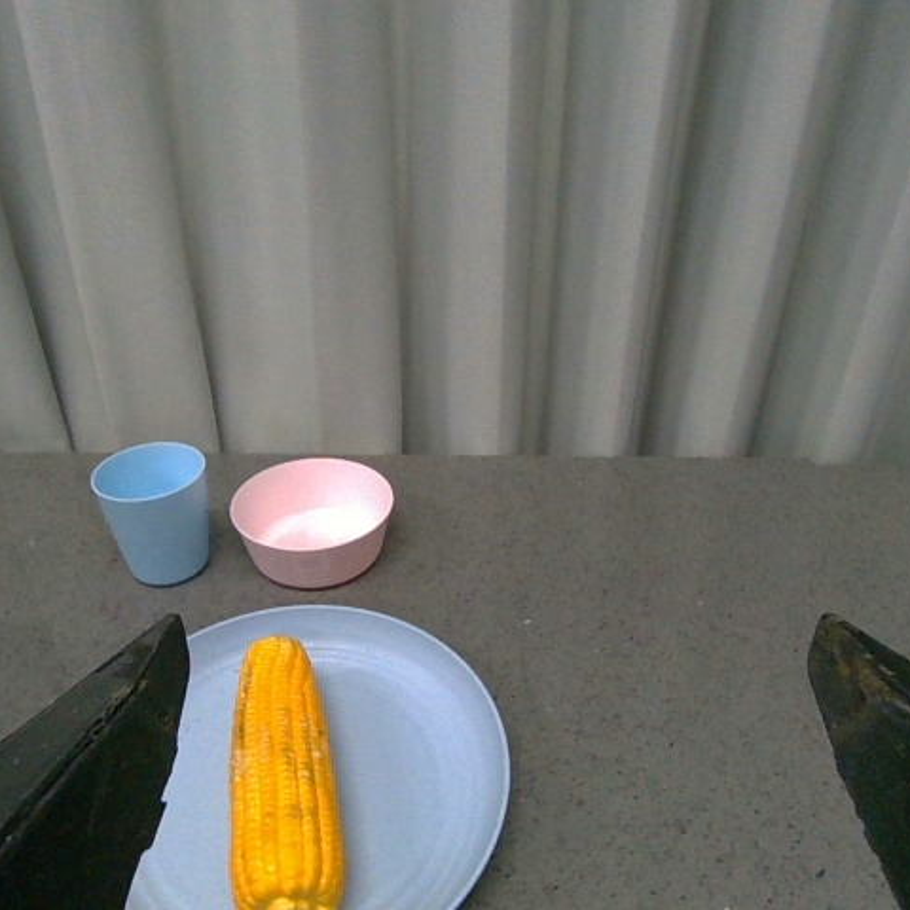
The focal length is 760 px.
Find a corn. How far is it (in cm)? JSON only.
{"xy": [287, 768], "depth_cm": 35.2}
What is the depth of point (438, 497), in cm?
64.7
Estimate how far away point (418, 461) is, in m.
0.70
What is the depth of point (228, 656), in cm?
46.3
